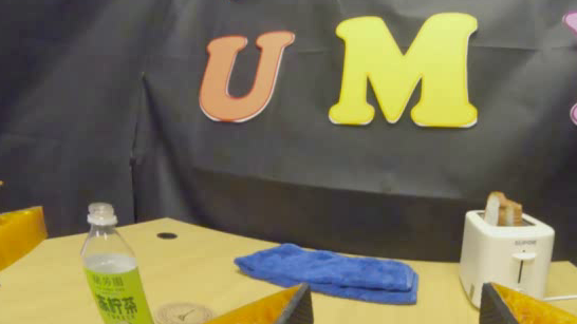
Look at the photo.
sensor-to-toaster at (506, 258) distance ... 39.5 cm.
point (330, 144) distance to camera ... 78.9 cm.
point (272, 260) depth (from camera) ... 68.0 cm.
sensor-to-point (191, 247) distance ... 79.3 cm.
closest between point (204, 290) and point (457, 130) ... Point (204, 290).
